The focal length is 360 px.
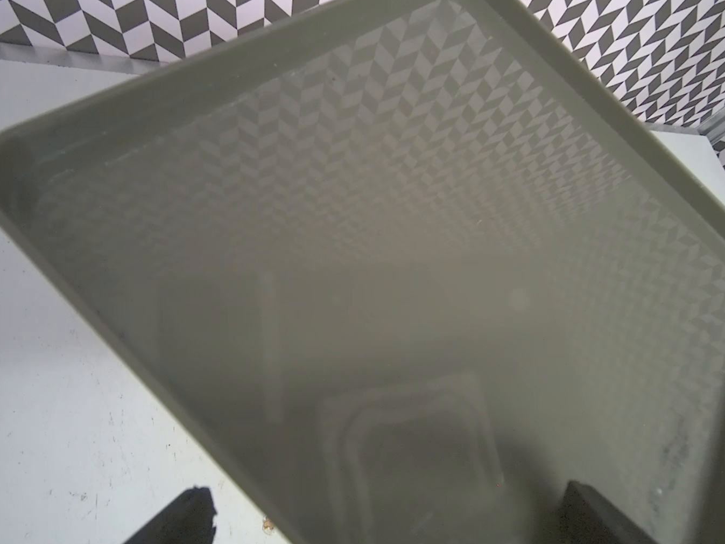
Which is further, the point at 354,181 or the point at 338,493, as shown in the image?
the point at 354,181

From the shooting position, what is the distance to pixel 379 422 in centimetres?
9.7

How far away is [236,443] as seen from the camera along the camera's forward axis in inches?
3.37

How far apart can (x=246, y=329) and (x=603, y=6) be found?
53.6cm

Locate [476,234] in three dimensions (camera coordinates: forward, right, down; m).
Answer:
(0.125, 0.039, -0.012)

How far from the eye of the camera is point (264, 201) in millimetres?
110

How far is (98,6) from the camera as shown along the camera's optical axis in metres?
0.315

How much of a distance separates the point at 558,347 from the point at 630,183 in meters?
0.085

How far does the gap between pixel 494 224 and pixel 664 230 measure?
83 mm

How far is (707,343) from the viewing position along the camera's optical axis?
0.137 meters

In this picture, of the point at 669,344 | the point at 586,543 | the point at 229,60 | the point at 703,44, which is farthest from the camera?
the point at 703,44

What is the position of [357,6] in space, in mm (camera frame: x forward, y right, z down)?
(132, -2, -89)

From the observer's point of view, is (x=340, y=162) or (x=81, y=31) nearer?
(x=340, y=162)

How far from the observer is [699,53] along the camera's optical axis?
0.521 meters

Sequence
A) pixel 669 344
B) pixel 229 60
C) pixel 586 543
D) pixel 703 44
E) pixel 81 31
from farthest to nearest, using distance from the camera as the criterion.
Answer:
pixel 703 44 > pixel 81 31 > pixel 669 344 > pixel 229 60 > pixel 586 543

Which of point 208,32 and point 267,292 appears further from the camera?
point 208,32

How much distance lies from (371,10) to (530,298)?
11.4cm

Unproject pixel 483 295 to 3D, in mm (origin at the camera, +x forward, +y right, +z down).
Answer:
(117, 39, 7)

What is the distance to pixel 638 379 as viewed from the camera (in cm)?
12.3

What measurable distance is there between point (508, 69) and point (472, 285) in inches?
3.77

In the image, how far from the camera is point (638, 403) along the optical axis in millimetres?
119

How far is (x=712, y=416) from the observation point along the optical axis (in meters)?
0.125

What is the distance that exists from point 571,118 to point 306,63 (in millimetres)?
113
